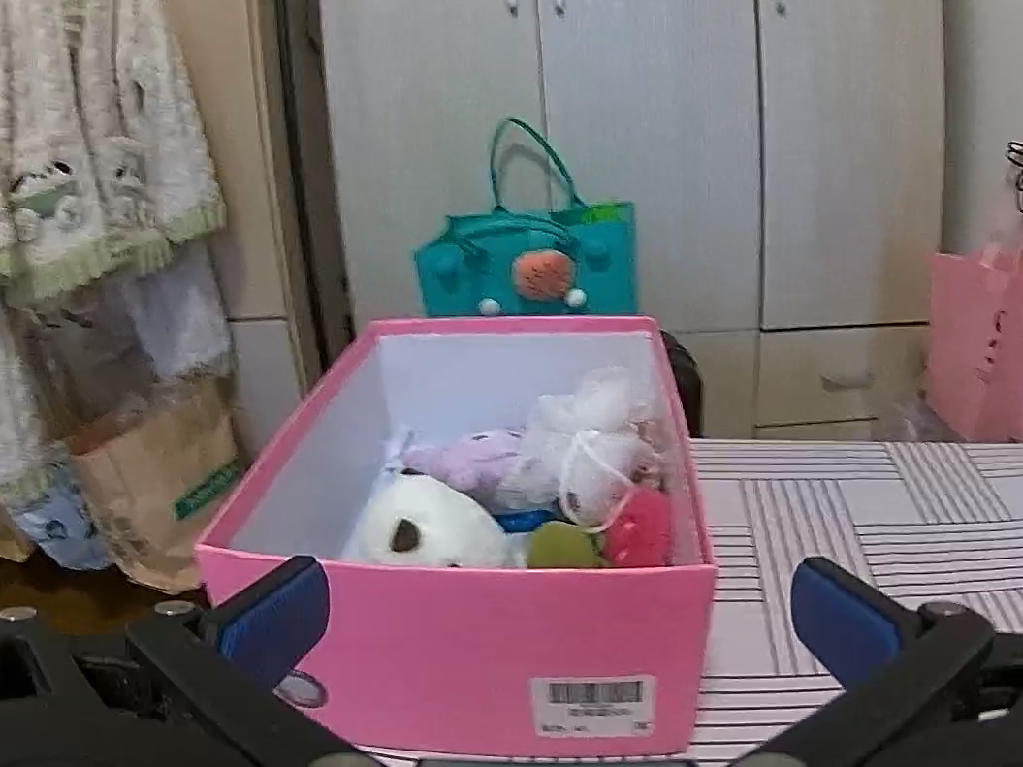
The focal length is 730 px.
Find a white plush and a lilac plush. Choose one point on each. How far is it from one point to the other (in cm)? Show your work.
White plush: at (427, 531), depth ~ 35.2 cm
Lilac plush: at (466, 463), depth ~ 40.4 cm
Offset across the image ~ 3.3 cm
Depth offset = 40.4 - 35.2 = 5.2 cm
Straight-line distance = sqrt(offset across the image**2 + depth offset**2) = sqrt(3.3**2 + 5.2**2) = 6.2 cm
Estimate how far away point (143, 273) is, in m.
1.079
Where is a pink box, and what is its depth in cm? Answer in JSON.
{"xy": [445, 650], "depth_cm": 26.8}
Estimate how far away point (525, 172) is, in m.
1.127
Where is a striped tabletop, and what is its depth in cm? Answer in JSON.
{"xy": [978, 531], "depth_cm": 42.8}
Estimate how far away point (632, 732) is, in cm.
28.5
